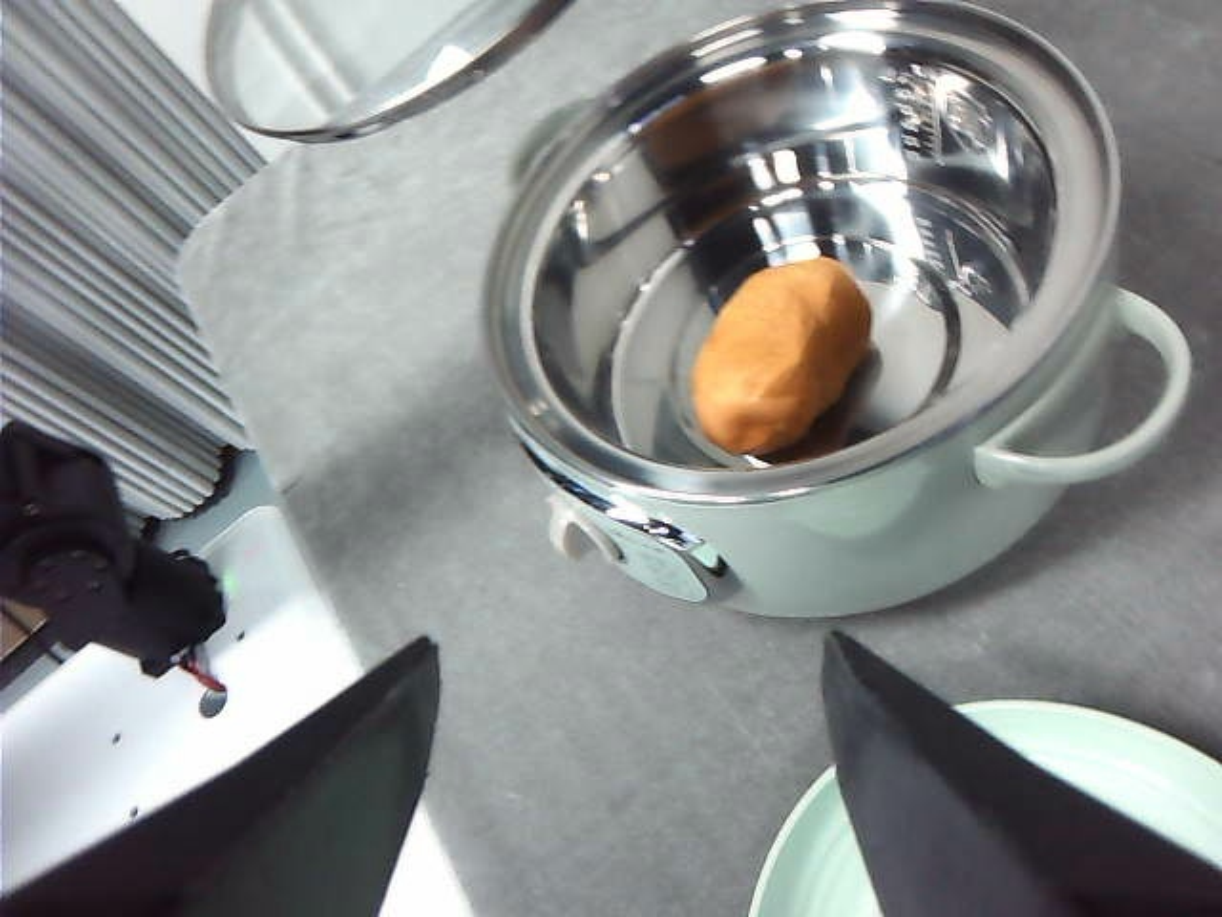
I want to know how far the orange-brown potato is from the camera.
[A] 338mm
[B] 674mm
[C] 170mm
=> A
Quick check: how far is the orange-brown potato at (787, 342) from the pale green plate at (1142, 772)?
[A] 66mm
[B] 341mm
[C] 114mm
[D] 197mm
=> D
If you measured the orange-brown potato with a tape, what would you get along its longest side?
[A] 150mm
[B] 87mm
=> B
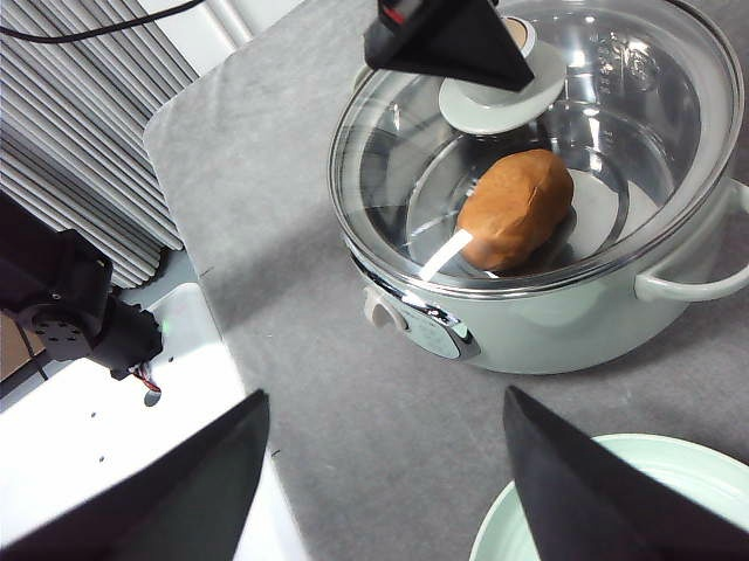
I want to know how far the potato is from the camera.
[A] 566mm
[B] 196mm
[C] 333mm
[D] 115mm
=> C
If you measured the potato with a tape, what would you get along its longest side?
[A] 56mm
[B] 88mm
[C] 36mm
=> B
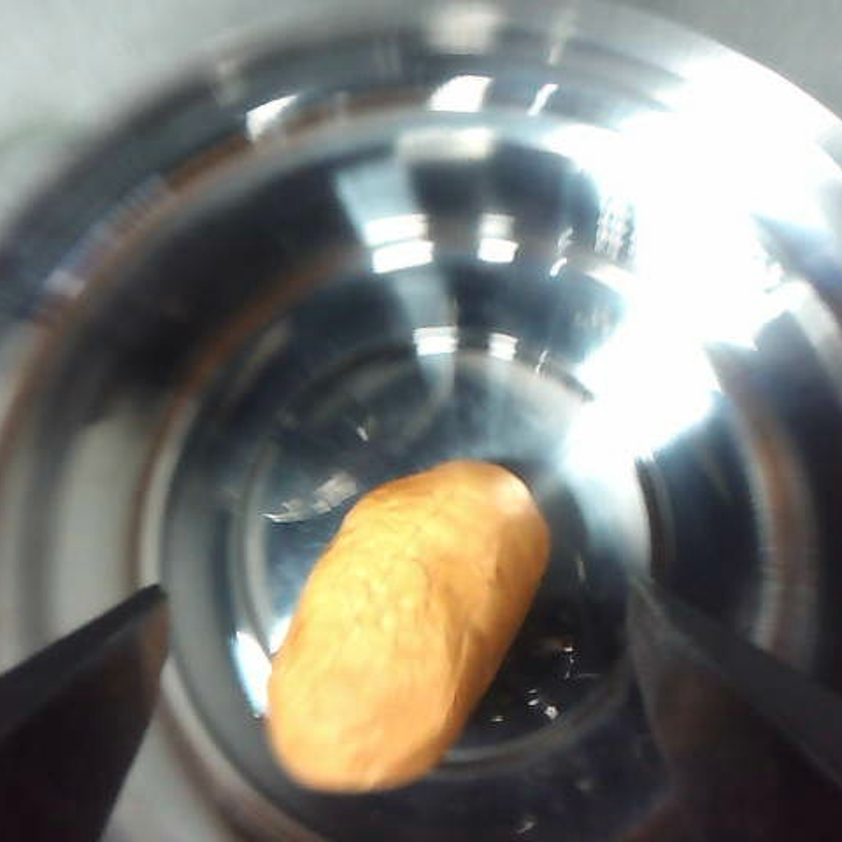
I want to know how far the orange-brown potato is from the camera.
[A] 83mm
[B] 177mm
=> B
